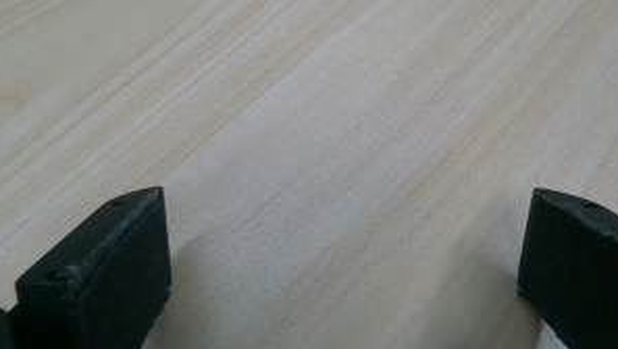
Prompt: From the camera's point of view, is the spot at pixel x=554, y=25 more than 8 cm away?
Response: Yes.

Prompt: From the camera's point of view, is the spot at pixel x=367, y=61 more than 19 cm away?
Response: No.

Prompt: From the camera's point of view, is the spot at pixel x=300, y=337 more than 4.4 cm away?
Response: Yes.

